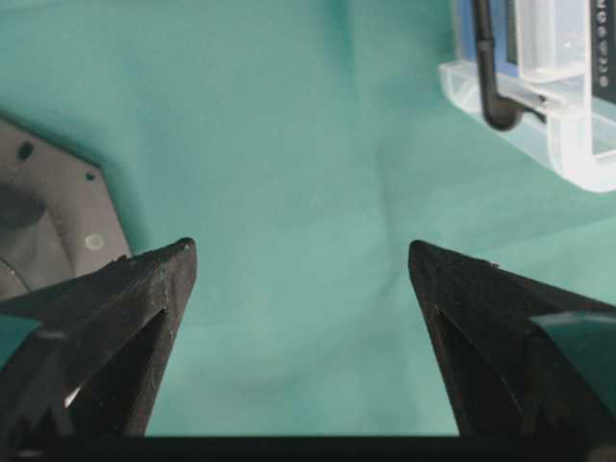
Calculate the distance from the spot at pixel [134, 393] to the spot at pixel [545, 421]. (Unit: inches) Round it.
3 in
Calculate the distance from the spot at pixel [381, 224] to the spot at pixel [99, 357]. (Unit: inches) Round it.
15 in
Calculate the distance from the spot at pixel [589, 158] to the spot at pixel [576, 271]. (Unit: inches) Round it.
11 in
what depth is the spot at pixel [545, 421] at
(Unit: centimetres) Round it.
9 cm
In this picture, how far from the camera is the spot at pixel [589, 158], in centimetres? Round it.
28 cm
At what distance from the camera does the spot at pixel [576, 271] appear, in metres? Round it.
0.52 m
